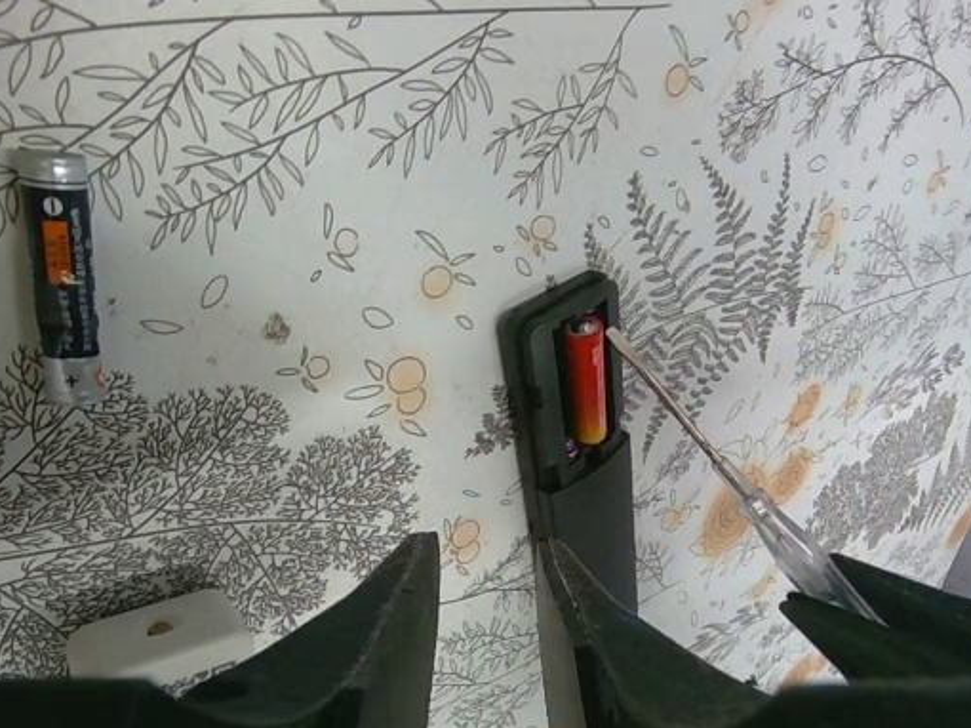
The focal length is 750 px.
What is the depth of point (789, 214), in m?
0.257
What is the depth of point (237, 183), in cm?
14.2
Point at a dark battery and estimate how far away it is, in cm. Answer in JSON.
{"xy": [54, 180], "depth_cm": 11.6}
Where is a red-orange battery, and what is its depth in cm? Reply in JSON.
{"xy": [587, 332], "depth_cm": 20.1}
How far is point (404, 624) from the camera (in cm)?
9.9
